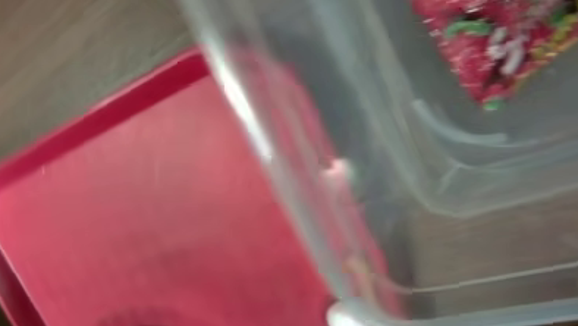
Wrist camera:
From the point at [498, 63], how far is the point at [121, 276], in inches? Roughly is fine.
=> roughly 10 inches
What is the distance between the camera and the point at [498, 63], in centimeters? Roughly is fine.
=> The camera is 18 centimeters from the point at [498, 63].
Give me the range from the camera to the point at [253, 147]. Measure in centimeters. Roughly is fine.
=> Somewhere near 25 centimeters.
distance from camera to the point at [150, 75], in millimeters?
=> That's 252 millimeters.
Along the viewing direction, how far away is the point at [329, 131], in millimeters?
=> Maybe 227 millimeters.
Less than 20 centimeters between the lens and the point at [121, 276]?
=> No
